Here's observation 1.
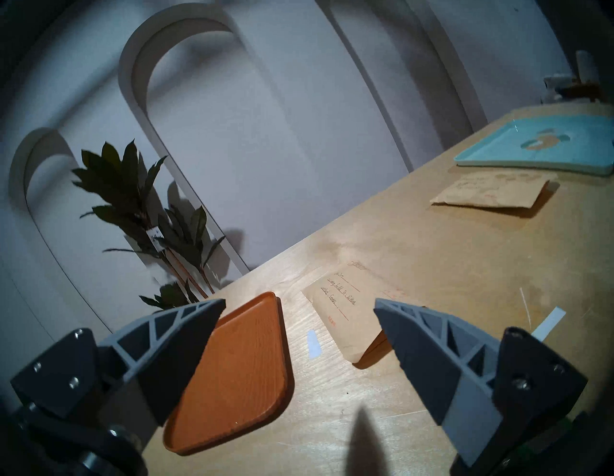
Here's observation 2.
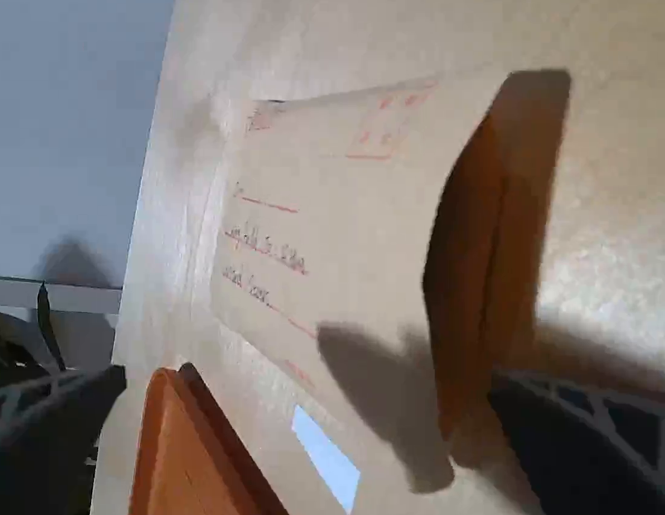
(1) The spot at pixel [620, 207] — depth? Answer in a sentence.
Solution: The photo places the spot at pixel [620, 207] at a depth of 0.10 meters.
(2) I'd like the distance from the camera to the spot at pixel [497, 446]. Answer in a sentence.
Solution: The estimated depth of the spot at pixel [497, 446] from the camera is 0.13 meters.
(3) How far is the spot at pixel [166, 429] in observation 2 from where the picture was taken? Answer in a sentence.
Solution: Seen from the camera, the spot at pixel [166, 429] in observation 2 lies at a depth of 0.33 meters.
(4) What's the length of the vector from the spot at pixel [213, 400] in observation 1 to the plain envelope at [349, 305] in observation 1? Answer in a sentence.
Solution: The segment joining the spot at pixel [213, 400] in observation 1 and the plain envelope at [349, 305] in observation 1 has a length of 0.20 meters.
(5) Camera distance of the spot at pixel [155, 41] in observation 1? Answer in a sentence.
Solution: The spot at pixel [155, 41] in observation 1 lies at roughly 1.25 meters from the camera.
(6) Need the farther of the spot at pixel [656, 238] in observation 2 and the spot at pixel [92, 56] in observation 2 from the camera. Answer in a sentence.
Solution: Between the spot at pixel [656, 238] in observation 2 and the spot at pixel [92, 56] in observation 2, the greater distance from the camera belongs to the spot at pixel [92, 56] in observation 2.
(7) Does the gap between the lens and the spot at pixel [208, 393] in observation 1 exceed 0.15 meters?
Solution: Yes.
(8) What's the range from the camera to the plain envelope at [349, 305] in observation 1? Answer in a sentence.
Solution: The distance between the camera and the plain envelope at [349, 305] in observation 1 comes out to 0.24 meters.
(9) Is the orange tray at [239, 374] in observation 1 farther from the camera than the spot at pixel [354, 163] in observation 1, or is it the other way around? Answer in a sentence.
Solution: Of the orange tray at [239, 374] in observation 1 and the spot at pixel [354, 163] in observation 1, the one with the larger depth is the spot at pixel [354, 163] in observation 1.
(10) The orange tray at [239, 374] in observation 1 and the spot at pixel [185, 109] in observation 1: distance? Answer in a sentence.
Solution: The straight-line distance between the orange tray at [239, 374] in observation 1 and the spot at pixel [185, 109] in observation 1 is 1.66 meters.
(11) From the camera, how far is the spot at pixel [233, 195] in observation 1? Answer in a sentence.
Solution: Relative to the camera, the spot at pixel [233, 195] in observation 1 sits at a depth of 1.58 meters.
